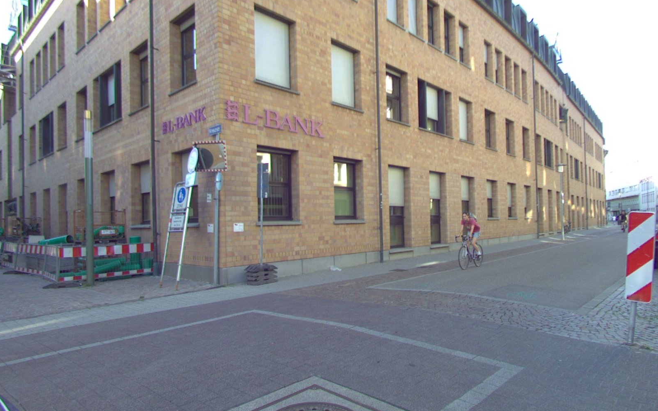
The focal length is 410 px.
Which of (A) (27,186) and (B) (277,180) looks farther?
(A) (27,186)

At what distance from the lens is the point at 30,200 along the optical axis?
24.5 meters

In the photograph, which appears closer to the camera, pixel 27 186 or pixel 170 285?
pixel 170 285

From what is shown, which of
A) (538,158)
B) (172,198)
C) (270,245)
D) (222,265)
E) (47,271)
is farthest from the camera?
(538,158)

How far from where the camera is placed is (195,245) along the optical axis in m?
10.9

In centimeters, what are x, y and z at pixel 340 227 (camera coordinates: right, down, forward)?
(40, 70, 1328)

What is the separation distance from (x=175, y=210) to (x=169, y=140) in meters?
2.82

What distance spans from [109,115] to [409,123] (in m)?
11.9

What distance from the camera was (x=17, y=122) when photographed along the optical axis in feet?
88.5

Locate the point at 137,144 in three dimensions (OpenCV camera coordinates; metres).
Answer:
(-6.26, -1.95, 13.61)

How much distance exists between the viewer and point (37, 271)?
45.4 feet

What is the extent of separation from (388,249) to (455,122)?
7.95 m

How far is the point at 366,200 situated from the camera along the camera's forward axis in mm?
14326

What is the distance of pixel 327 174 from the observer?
12.9 meters

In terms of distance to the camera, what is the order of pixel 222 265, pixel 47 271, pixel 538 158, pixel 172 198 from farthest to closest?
pixel 538 158 → pixel 47 271 → pixel 172 198 → pixel 222 265

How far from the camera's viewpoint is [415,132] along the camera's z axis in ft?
55.2

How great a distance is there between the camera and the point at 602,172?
57.8 meters

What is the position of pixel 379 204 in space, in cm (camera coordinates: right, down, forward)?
(183, -3, 1469)

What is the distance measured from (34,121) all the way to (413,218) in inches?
868

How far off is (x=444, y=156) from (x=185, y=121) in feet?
38.1

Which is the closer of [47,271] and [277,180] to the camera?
[277,180]

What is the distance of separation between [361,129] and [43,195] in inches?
727

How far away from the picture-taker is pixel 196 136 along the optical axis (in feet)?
33.6
